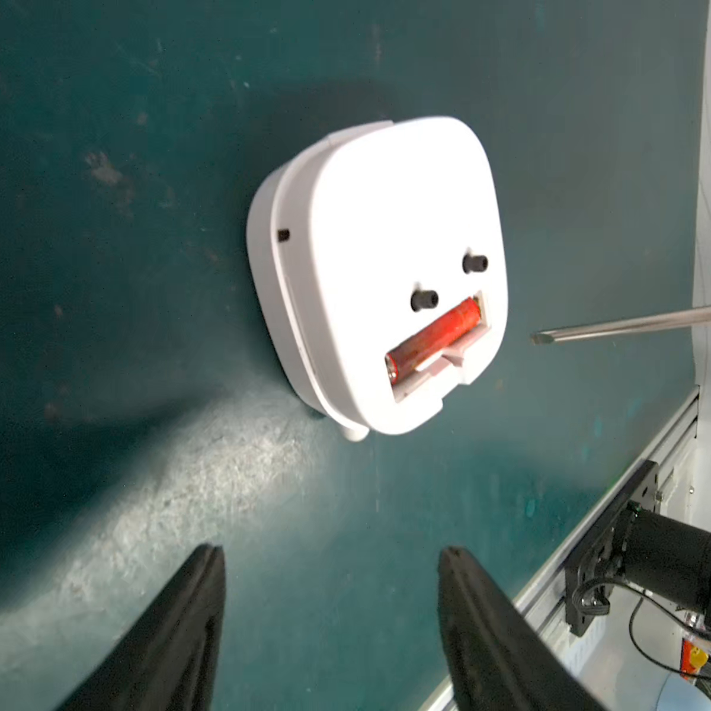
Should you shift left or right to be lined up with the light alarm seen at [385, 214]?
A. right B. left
A

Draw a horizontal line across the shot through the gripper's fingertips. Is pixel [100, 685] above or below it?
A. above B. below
B

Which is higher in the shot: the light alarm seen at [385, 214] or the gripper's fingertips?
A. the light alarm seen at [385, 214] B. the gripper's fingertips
A

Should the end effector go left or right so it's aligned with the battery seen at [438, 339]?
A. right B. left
A

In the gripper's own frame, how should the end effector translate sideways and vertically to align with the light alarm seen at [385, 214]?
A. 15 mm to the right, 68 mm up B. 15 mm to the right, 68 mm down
A

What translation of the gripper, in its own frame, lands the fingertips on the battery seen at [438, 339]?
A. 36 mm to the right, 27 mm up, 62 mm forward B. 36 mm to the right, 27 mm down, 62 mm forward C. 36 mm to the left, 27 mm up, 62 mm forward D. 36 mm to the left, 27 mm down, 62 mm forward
A

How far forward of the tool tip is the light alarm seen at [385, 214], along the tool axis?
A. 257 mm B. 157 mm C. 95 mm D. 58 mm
D

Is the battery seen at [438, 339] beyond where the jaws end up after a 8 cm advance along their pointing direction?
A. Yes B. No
B

